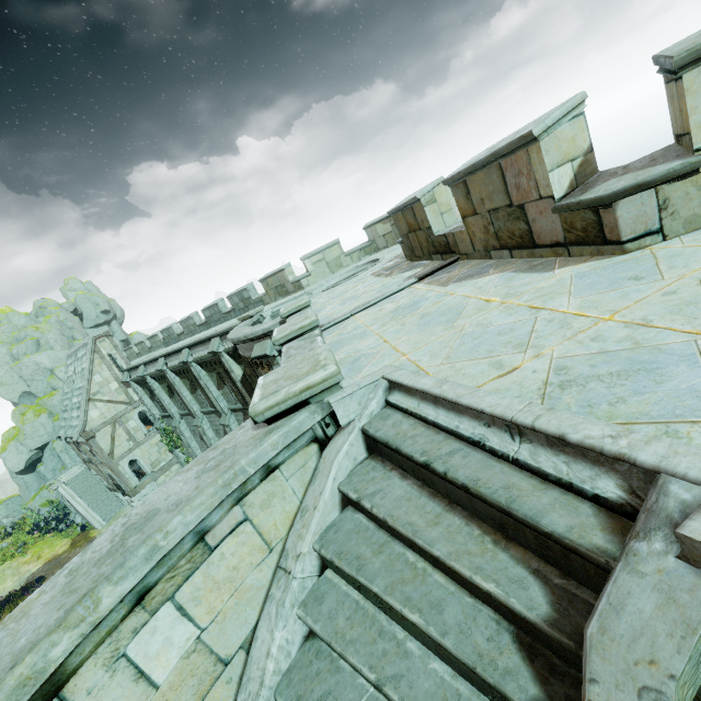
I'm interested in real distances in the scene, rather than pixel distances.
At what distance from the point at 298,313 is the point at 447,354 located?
662 centimetres

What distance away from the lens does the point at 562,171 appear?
12.6ft

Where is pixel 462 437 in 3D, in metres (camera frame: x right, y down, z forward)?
(0.73, 0.57, 2.28)

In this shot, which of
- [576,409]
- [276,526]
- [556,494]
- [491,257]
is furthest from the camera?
[491,257]

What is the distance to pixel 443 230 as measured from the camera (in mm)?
7328

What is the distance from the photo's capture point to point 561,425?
1.70 metres

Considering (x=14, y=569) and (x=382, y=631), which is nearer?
(x=382, y=631)

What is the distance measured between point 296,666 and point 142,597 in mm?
1258

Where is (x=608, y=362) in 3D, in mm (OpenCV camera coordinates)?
(1562, 70, 2123)

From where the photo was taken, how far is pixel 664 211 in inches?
127

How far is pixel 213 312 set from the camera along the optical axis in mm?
23750

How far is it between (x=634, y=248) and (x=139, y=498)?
32938 mm

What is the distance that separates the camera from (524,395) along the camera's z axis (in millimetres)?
2197

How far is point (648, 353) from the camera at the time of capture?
6.66ft

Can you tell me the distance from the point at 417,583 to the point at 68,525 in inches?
1625

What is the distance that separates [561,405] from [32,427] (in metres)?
47.0

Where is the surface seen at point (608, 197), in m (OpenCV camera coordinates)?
(2.40, -1.42, 3.26)

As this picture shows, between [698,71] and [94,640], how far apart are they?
5.93 metres

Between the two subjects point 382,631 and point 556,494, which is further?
point 382,631

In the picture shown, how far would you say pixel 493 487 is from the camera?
188cm

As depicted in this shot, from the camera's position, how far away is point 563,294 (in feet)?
10.8

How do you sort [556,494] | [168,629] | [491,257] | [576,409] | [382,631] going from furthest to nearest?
[491,257]
[168,629]
[382,631]
[576,409]
[556,494]

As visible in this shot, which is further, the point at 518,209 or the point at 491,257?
the point at 491,257
